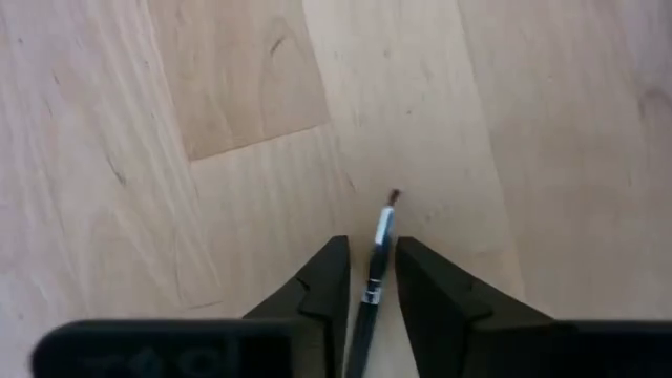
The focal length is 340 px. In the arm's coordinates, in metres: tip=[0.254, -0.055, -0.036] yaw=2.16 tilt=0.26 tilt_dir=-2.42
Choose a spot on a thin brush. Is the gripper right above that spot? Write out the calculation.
Thin brush: pixel (374, 267)
Where the gripper would land: (370, 250)
Offset right in the image: about 0.000 m
Offset up in the image: about 0.002 m
Image right, in the arm's axes = (cos(yaw), sin(yaw)) = (cos(2.16), sin(2.16)) = (-0.556, 0.831)
Image up, in the arm's axes = (-sin(yaw), cos(yaw)) = (-0.831, -0.556)
Move = offset right * image right + offset up * image up = 0.000 * (-0.556, 0.831) + 0.002 * (-0.831, -0.556) = (-0.002, -0.001) m
Target = tip + move = (0.254, -0.055) + (-0.002, -0.001) = (0.252, -0.056) m
Length of the move = sqrt((-0.002)^2 + (-0.001)^2) = 0.002 m
Lined up (within 0.02 m)? 0.002 < 0.02, so yes
